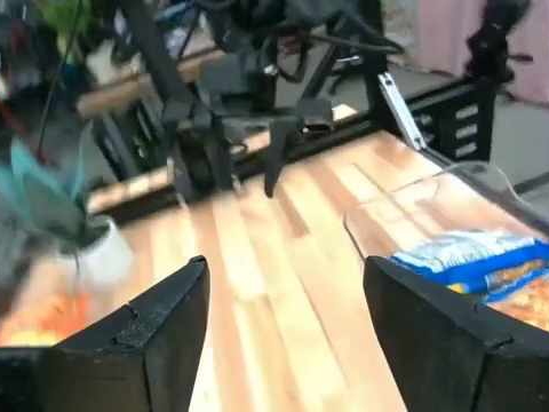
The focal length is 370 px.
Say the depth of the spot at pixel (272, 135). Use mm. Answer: ~388 mm
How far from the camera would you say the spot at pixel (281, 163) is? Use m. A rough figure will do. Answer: ~0.40 m
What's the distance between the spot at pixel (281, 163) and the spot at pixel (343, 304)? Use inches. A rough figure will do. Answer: ~7 in
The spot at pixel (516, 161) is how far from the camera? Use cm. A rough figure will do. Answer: ~204 cm
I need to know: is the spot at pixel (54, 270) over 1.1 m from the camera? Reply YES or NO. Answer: NO
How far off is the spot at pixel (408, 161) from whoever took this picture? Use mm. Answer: ~639 mm
